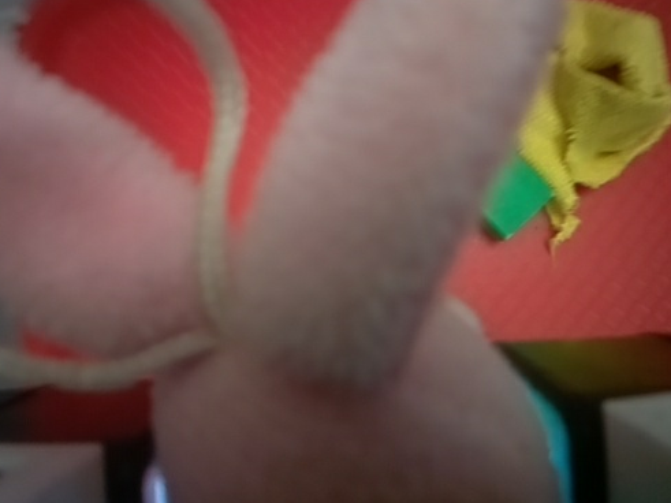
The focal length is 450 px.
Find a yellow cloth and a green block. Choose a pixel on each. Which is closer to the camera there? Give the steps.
Yellow cloth: pixel (606, 104), depth ~ 15.6 cm
Green block: pixel (519, 193), depth ~ 18.4 cm
Compare the depths: 15.6 < 18.4
Closer to the camera: yellow cloth
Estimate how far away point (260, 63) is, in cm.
20.0
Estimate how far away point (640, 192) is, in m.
0.194
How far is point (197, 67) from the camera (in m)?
0.203
